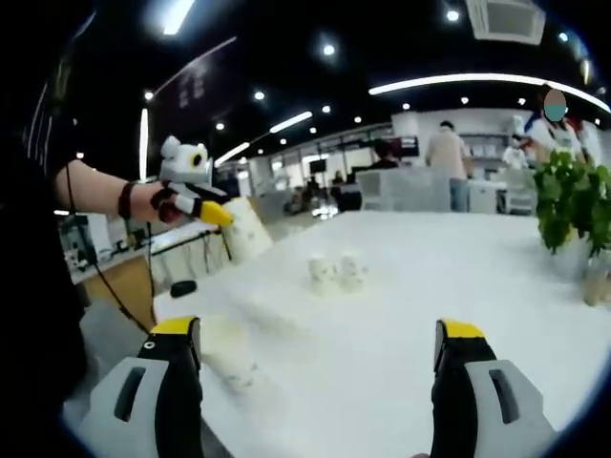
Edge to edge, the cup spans 0.057 meters.
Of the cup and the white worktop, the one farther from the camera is the white worktop.
